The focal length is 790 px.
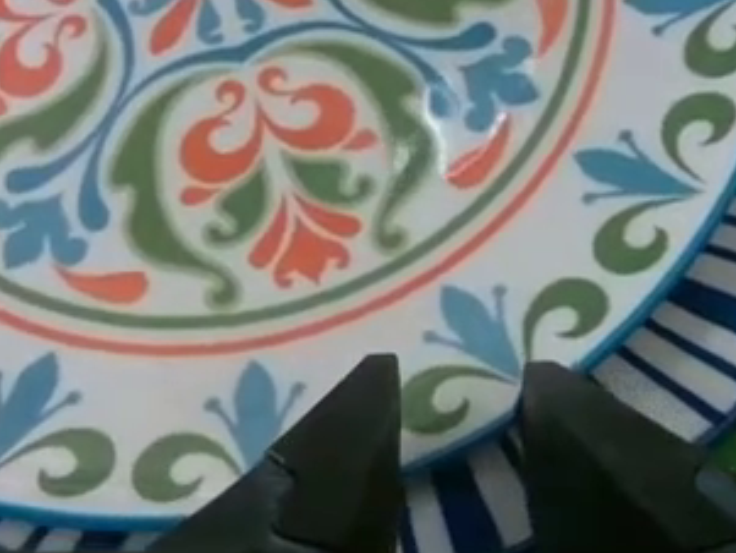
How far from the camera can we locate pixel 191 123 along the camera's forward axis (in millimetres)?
142

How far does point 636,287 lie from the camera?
11.5 cm

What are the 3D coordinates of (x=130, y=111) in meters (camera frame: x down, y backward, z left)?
(-0.030, -0.144, 0.043)

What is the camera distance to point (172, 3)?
0.488 ft

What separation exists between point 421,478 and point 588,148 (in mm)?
58

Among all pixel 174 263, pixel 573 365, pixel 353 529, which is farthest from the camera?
pixel 174 263

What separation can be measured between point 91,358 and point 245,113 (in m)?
0.050

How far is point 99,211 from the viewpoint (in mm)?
138

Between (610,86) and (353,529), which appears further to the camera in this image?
(610,86)

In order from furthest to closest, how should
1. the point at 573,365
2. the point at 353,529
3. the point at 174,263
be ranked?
the point at 174,263 → the point at 573,365 → the point at 353,529

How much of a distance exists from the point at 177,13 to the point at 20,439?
8.0cm

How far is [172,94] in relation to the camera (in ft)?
0.472

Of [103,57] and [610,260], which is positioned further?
[103,57]

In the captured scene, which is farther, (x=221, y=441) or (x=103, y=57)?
(x=103, y=57)

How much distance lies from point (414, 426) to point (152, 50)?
8.5 cm

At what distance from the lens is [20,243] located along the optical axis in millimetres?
138

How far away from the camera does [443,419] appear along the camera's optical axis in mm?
114

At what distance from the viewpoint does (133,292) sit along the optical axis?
5.24 inches

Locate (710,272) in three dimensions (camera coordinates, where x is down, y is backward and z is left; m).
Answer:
(-0.001, -0.121, -0.053)

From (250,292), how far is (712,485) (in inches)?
3.19

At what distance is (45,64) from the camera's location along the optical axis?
0.484 feet

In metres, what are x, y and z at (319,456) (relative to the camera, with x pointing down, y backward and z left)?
(0.017, -0.075, 0.005)

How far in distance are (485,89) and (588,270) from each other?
38 mm
